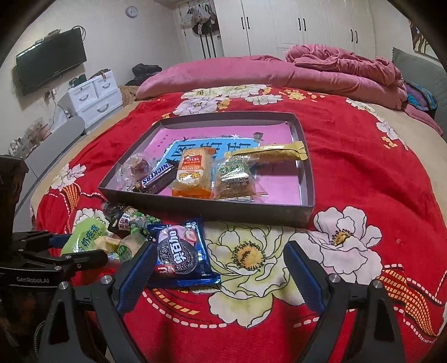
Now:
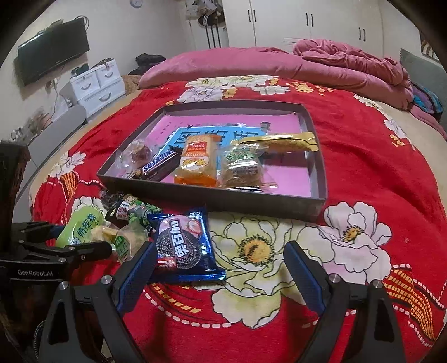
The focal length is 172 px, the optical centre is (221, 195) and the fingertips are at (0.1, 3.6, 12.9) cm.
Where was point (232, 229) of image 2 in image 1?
[226, 237]
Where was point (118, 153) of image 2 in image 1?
[118, 167]
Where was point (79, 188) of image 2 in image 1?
[81, 200]
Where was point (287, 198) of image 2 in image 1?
[276, 207]
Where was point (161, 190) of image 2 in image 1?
[159, 202]
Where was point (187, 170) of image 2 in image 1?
[183, 183]
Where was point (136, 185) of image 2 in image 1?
[136, 198]
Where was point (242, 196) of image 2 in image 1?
[235, 206]
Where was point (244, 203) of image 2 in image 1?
[237, 212]
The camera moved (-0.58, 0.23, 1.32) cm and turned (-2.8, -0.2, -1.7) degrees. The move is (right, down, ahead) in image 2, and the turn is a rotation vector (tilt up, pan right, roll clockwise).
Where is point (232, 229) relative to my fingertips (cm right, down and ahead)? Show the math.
Same point in image 1: (226, 237)
Lens distortion: small
Without the rotation = (226, 237) rotated by (2.8, 0.2, 1.7) degrees = (225, 228)
Shift in x = 225 - 232 = -7 px, too small to triangulate
Depth by eye ≈ 16.2 cm
Right of the camera = (x - centre x) · depth / focal length = (232 - 221) · 16.2 / 172 = 1.0 cm
Down from the camera = (y - centre y) · depth / focal length = (229 - 195) · 16.2 / 172 = 3.2 cm
Offset = (right, down, depth) - fingertips = (1.0, 3.2, 16.2) - (0.1, 3.6, 12.9) = (0.9, -0.4, 3.3) cm
Is that point where the fingertips would close? no
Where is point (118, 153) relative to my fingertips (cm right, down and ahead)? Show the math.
Same point in image 1: (118, 167)
Lens distortion: too large to triangulate
Depth by eye ≈ 25.1 cm
Right of the camera ≈ -17.6 cm
Down from the camera ≈ -7.2 cm
Offset = (right, down, depth) - fingertips = (-17.6, -7.2, 25.1) - (0.1, 3.6, 12.9) = (-17.7, -10.8, 12.2) cm
Is that point where the fingertips would close? no
